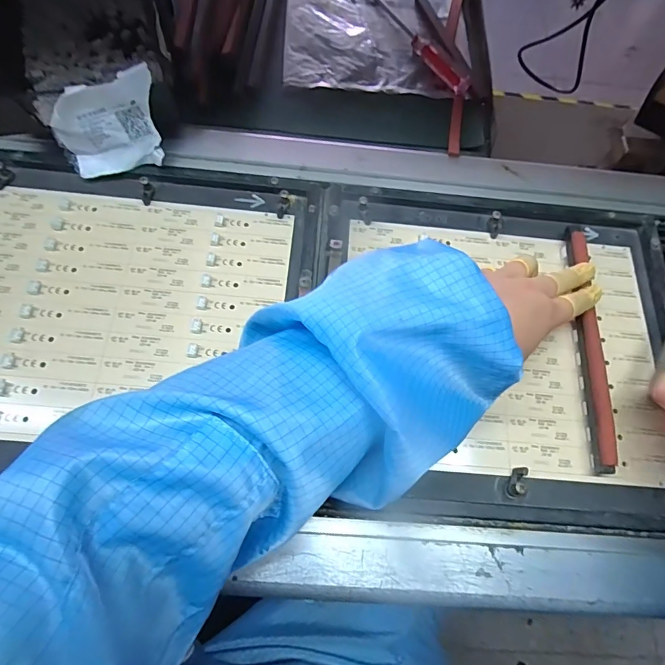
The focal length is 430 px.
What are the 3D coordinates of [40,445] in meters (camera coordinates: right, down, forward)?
(-0.118, 0.046, 0.173)

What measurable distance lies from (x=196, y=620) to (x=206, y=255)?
26.1 centimetres

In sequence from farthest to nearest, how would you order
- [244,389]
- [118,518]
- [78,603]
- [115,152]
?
[115,152], [244,389], [118,518], [78,603]

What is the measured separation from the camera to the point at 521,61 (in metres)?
0.77

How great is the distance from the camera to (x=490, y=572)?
28.4cm

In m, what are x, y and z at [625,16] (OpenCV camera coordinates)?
(0.440, -0.475, 0.644)

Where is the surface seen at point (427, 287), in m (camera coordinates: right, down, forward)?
(0.049, -0.023, 0.220)

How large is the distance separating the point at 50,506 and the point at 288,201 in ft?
0.99

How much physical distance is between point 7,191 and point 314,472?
0.38 metres

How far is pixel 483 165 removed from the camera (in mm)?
409

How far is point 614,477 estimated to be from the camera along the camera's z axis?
320 mm

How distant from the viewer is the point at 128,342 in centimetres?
33.0

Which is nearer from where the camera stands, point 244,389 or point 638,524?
point 244,389

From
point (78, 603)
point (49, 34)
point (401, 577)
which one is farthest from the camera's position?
point (49, 34)

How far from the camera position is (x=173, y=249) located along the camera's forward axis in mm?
364

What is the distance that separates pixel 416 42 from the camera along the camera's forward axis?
0.45m

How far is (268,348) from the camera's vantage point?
0.23 metres

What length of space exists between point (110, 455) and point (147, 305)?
20.5 centimetres

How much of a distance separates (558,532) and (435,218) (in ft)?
0.88

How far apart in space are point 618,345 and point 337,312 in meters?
0.29

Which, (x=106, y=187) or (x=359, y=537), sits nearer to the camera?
(x=359, y=537)

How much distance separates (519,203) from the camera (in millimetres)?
389

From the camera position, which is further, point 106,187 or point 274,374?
point 106,187
